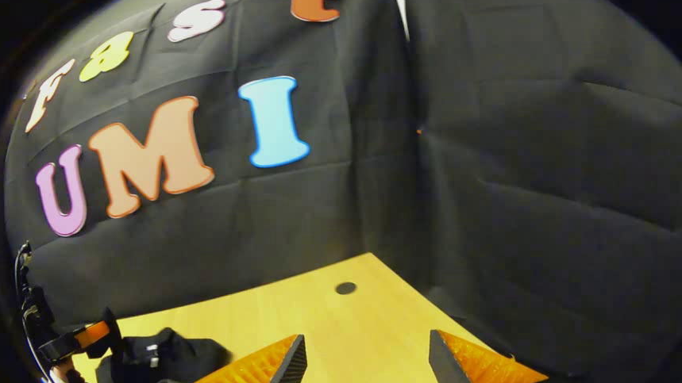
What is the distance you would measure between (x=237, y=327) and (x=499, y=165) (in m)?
0.827

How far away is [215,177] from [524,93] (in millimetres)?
855

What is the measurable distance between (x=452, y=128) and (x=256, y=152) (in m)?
0.588

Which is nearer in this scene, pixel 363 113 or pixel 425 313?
pixel 425 313

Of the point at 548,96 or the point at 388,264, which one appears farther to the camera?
the point at 388,264

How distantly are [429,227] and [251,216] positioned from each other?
2.081 ft

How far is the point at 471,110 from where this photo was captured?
2.247ft

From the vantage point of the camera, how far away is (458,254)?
2.746 ft

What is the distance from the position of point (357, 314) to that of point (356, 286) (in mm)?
115

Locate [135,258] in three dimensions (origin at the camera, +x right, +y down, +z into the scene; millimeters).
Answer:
(-624, 175, 579)

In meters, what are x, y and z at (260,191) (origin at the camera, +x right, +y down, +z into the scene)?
(-0.225, -0.009, 0.713)

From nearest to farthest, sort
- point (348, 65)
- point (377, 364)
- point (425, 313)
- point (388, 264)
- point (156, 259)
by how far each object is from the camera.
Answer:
point (377, 364), point (425, 313), point (156, 259), point (348, 65), point (388, 264)

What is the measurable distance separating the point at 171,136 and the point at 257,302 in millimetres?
568

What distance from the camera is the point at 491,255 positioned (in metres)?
0.711

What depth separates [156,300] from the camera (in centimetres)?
59.9

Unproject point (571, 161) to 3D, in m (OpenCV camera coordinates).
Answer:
(0.538, -0.129, 0.448)

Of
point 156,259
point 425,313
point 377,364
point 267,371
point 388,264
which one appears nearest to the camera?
point 267,371

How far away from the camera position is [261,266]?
72.3cm

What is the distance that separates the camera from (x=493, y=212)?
68.9 cm

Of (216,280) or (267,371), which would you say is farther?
(216,280)

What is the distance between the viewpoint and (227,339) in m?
0.439

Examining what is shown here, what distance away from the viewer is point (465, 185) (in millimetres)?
767

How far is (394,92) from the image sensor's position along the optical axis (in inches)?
32.21
